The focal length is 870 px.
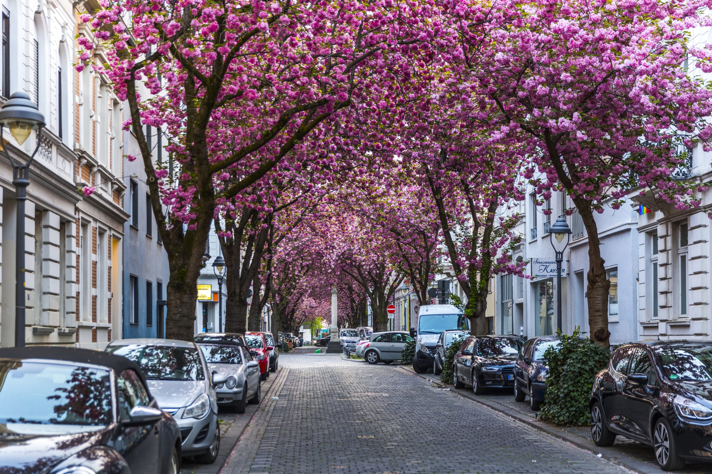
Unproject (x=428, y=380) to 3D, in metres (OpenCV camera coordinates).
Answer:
(2.35, 4.65, 28.06)

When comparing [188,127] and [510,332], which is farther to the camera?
[510,332]

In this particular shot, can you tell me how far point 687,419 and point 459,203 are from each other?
2406 cm

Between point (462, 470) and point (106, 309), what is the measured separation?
53.3 feet

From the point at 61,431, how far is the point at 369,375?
25.9 meters

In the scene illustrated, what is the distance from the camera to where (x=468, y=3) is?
48.6 ft

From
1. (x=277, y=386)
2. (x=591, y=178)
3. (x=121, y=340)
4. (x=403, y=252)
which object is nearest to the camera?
(x=121, y=340)

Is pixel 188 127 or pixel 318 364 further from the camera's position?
pixel 318 364

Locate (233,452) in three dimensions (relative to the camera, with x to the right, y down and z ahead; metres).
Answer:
(-1.69, 2.98, 11.96)

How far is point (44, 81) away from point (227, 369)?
7041 millimetres

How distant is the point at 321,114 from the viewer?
1544cm

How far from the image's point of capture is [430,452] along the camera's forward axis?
38.2ft

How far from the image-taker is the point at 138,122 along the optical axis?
14641mm

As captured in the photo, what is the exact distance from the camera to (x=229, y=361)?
58.2ft

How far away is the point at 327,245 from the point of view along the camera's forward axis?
49.3 m

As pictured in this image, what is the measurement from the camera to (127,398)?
21.1 ft

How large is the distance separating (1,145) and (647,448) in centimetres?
1009

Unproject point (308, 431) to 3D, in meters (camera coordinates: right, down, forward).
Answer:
(-0.79, 3.22, 14.32)

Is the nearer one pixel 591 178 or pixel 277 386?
pixel 591 178

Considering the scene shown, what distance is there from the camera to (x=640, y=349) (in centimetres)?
1147

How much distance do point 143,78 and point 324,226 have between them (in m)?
13.5

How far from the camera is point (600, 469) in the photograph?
10.3 metres

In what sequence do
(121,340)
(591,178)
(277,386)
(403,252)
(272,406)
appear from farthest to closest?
1. (403,252)
2. (277,386)
3. (272,406)
4. (591,178)
5. (121,340)
